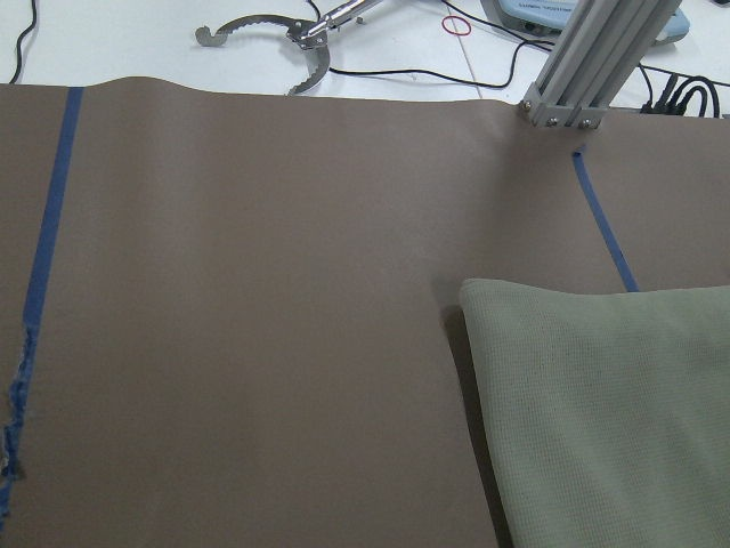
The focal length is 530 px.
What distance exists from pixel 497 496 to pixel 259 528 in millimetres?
131

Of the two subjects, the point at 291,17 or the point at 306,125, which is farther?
the point at 291,17

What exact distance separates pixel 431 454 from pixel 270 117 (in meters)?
0.28

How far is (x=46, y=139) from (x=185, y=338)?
0.18 metres

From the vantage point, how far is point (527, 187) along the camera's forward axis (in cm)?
42.8

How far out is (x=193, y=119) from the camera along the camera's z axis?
0.40 metres

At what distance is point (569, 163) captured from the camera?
45.1cm

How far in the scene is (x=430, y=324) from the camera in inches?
13.63

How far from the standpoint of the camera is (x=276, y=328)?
32.4 cm

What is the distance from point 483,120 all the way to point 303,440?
0.31 meters

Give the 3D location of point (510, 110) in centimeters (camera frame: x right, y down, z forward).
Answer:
(12.9, -14.8, 47.1)

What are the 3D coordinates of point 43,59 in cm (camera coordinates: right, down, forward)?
(-33.5, -22.6, 55.0)

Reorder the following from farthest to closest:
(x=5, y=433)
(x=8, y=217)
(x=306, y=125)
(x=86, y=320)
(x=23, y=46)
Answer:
(x=23, y=46) > (x=306, y=125) > (x=8, y=217) > (x=86, y=320) > (x=5, y=433)

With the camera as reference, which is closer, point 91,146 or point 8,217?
point 8,217

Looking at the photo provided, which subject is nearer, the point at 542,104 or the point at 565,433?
the point at 565,433

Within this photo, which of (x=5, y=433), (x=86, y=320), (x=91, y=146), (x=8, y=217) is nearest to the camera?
(x=5, y=433)

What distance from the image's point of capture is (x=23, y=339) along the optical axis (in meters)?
0.29

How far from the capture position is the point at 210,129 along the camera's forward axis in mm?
398

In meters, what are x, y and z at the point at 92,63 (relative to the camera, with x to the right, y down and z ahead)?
(-0.289, -0.226, 0.560)

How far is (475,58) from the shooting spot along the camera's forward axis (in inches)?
26.98

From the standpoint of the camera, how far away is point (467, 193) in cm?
41.2

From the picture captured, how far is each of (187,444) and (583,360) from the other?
0.25 metres
